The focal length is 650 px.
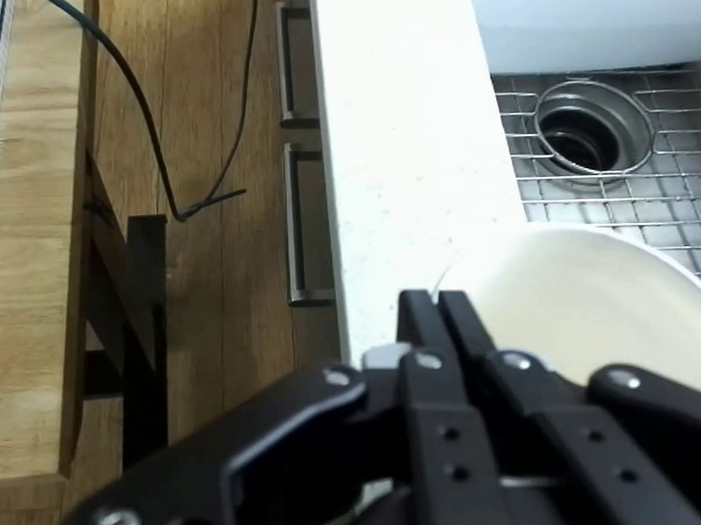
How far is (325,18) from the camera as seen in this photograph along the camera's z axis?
1.313 feet

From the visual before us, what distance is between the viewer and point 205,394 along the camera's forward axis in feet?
3.969

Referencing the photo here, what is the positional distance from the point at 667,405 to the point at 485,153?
26.0 centimetres

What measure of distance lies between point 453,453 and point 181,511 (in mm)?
39

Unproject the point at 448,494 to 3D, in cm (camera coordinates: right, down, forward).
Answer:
(1.3, 3.0, 8.5)

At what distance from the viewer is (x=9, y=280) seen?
47.8 cm

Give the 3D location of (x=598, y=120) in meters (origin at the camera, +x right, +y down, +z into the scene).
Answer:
(0.264, -0.152, 0.718)

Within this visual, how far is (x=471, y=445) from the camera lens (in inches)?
3.81

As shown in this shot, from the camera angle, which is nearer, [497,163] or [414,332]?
[414,332]

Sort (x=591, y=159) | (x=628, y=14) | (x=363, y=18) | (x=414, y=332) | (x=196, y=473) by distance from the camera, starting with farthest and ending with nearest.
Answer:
(x=591, y=159) → (x=628, y=14) → (x=363, y=18) → (x=414, y=332) → (x=196, y=473)

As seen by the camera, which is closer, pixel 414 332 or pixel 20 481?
pixel 414 332

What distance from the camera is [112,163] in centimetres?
141.6

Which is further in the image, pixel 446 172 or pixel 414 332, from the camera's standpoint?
pixel 446 172

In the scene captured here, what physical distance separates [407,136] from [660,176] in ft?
1.367

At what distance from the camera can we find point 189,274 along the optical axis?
1319 millimetres

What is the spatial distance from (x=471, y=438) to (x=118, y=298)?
729 millimetres

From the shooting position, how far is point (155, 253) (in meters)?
1.240

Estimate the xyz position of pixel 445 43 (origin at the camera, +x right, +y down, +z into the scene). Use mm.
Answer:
(57, -132, 399)

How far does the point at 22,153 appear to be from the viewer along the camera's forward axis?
53.6 cm

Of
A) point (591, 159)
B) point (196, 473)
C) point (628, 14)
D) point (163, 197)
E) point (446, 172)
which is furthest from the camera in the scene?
point (163, 197)

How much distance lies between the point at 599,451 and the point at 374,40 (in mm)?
339

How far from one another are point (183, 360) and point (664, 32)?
947mm

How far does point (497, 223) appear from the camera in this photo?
13.42 inches
